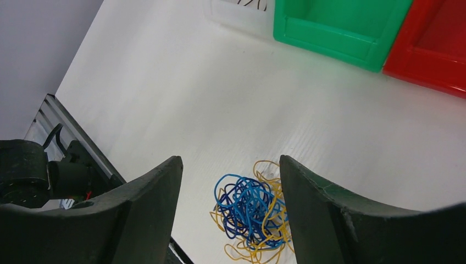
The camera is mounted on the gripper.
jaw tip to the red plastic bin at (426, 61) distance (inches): 7
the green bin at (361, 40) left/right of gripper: right
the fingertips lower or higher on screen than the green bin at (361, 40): lower
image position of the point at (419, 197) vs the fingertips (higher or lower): lower
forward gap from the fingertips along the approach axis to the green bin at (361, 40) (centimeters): 12
